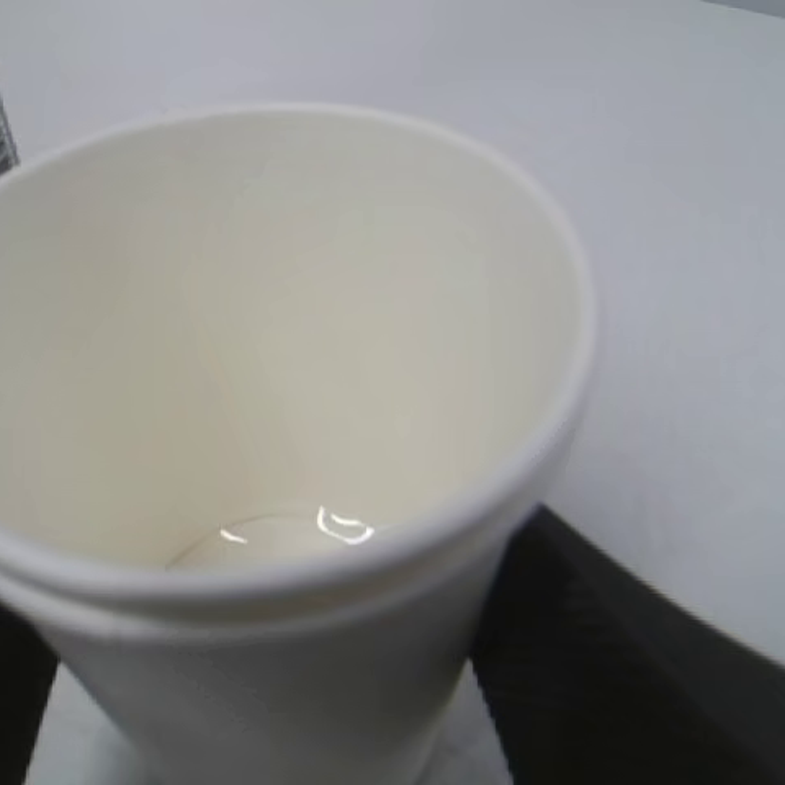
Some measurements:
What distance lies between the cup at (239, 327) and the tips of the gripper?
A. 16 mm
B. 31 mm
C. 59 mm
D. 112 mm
B
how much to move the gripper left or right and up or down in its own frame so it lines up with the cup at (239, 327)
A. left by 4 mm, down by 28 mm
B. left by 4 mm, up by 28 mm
B
